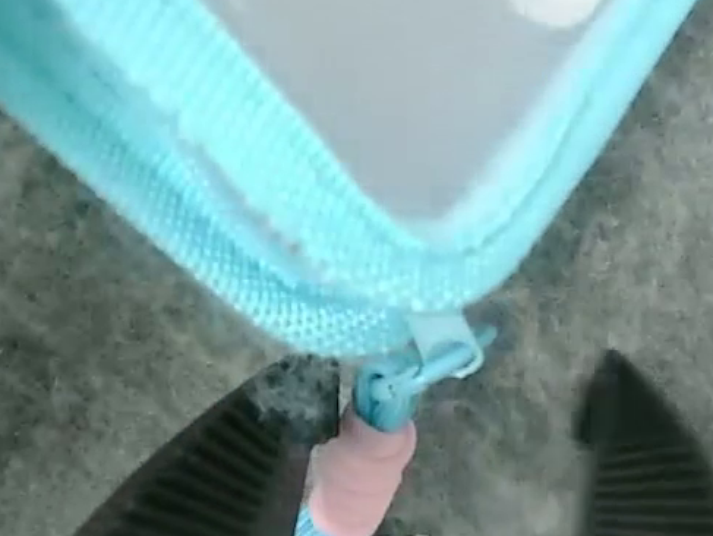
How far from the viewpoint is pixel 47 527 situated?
0.16 m

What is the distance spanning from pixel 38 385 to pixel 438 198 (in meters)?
0.10

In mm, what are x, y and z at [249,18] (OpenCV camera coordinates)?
(-26, -61, 162)

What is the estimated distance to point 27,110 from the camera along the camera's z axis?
0.395ft

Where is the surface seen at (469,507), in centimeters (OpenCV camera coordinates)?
(2.8, 5.9, 16.3)

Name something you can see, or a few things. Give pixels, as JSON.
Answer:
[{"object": "zipper slider", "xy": [431, 346]}]

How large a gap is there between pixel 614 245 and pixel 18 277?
14.7cm

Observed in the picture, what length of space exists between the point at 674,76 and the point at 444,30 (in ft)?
0.21

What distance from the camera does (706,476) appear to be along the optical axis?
3.58 inches

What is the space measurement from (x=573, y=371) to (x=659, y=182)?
0.179 feet

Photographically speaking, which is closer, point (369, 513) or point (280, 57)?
point (369, 513)

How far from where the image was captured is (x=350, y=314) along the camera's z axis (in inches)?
5.16

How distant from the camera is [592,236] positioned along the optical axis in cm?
16.7

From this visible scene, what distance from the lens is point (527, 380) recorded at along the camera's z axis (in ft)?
0.54

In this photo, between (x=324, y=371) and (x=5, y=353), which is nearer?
(x=324, y=371)

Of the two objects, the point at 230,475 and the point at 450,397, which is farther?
the point at 450,397

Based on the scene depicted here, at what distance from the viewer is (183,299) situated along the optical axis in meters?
0.16

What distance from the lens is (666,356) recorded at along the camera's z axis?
16.6cm
